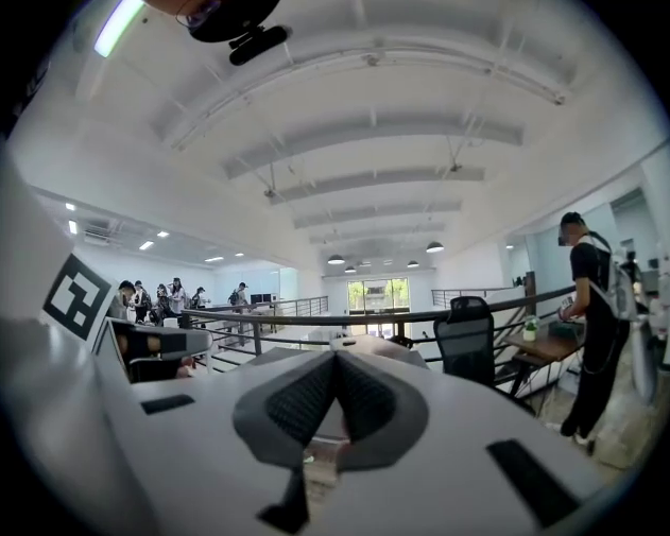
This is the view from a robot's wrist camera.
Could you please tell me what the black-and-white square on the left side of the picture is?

A fiducial marker

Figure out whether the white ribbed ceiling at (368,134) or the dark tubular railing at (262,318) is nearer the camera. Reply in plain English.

Between the dark tubular railing at (262,318) and the white ribbed ceiling at (368,134), the one more in the foreground is the dark tubular railing.

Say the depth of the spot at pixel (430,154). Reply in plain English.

The camera sees the spot at pixel (430,154) at a depth of 2.52 m.

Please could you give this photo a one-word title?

Workspace

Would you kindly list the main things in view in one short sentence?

An office chair, railings, a desk, several people, ceiling lights and a gripper are in view.

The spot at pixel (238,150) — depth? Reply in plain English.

The camera is separated from the spot at pixel (238,150) by 2.15 m.

